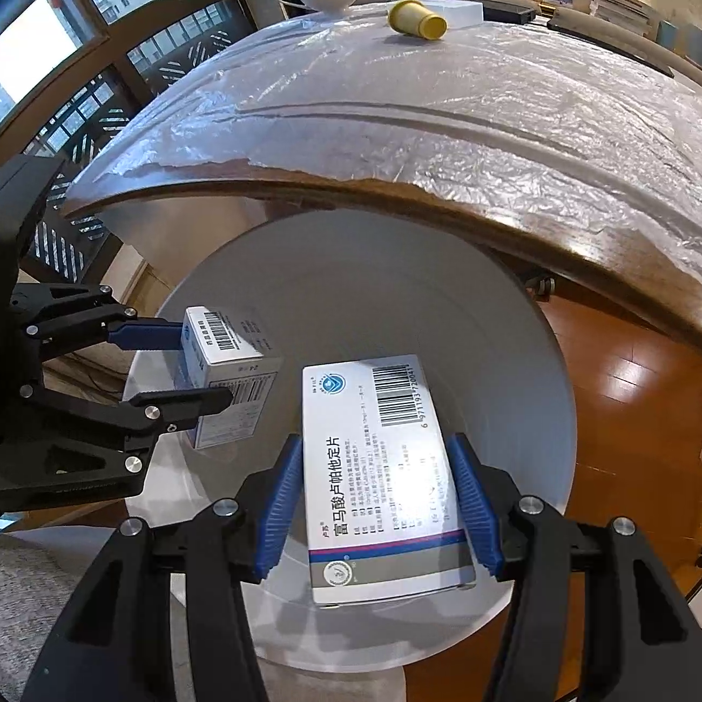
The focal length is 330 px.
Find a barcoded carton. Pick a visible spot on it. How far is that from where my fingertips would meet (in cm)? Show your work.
Where the fingertips would meet: pixel (382, 456), depth ≈ 12.9 cm
Barcoded carton: pixel (381, 470), depth ≈ 10.3 cm
Forward = object depth - fingertip depth = 10.3 - 12.9 = -2.6 cm
Right of the fingertips ≈ -0.1 cm
Down from the fingertips ≈ -0.3 cm
Straight-line distance = √(forward² + right² + down²) = √((-2.6)² + (-0.1)² + (-0.3)²) = 2.6 cm
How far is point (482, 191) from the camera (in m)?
0.095
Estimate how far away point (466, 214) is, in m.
0.095
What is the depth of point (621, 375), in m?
0.825
